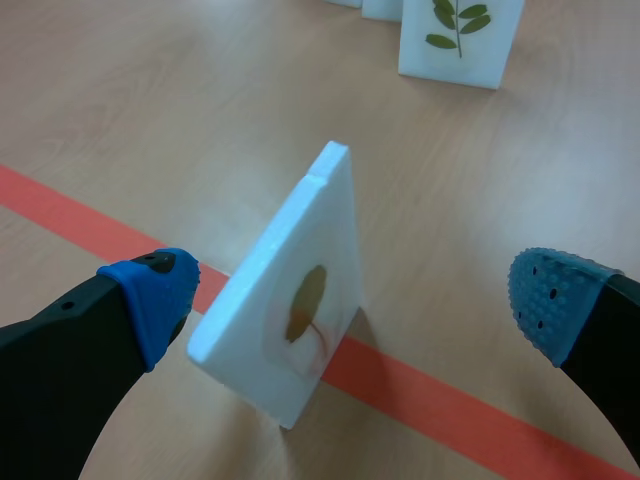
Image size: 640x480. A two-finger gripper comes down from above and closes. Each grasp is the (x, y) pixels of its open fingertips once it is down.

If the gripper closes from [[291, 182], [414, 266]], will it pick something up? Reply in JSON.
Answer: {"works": true}

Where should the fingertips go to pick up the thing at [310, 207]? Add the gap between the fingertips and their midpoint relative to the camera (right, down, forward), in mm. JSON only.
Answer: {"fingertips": [[206, 425], [366, 206]], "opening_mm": 76, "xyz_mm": [-7, 14, 108]}

